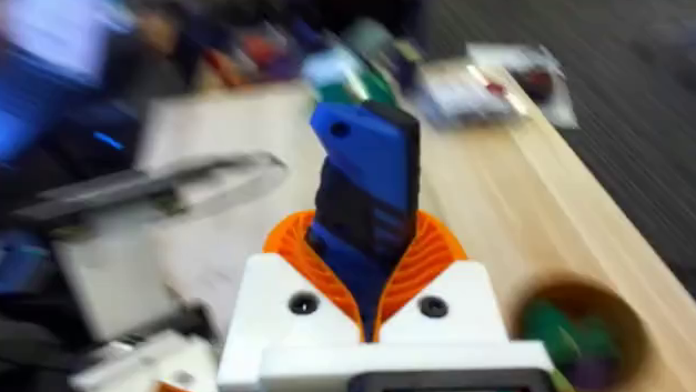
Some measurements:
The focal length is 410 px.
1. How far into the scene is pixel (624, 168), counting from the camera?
About 1.809m
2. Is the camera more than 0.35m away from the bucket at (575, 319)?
Yes
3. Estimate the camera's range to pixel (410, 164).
About 0.158m
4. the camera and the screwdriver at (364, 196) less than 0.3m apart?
Yes
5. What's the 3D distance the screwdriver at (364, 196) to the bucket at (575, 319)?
About 0.444m
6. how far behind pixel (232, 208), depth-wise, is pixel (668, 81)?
About 1.562m
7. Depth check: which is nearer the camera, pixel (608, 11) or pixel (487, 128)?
Pixel (487, 128)
